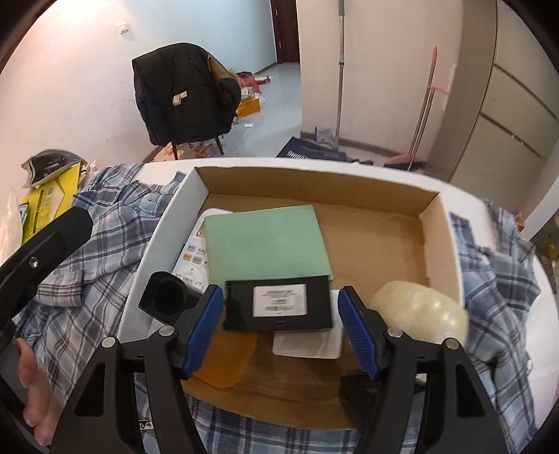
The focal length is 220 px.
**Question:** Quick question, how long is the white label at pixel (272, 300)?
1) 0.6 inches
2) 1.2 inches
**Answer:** 2

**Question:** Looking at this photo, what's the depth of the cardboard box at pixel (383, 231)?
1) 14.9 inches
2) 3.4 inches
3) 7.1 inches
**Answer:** 3

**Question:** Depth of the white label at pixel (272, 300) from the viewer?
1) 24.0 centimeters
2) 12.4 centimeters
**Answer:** 2

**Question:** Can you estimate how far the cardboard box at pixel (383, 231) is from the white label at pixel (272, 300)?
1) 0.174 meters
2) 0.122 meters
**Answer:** 2

